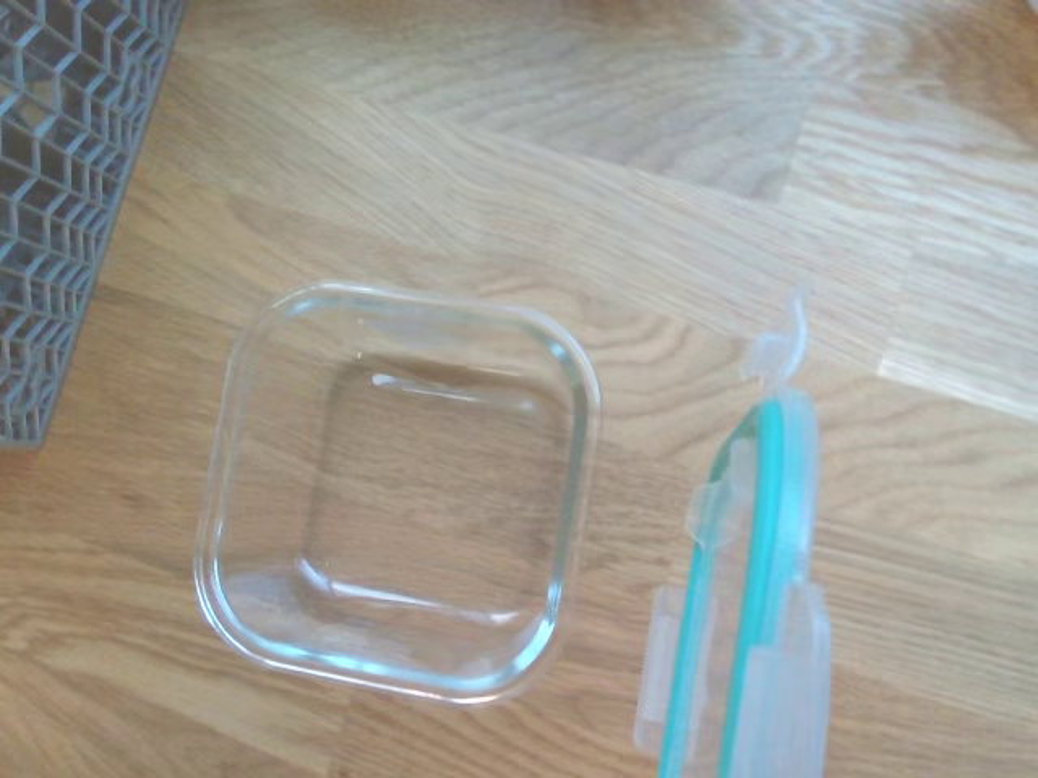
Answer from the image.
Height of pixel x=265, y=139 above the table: 0.000 m
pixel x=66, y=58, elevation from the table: 0.054 m
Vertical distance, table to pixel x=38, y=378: 0.016 m
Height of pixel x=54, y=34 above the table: 0.067 m
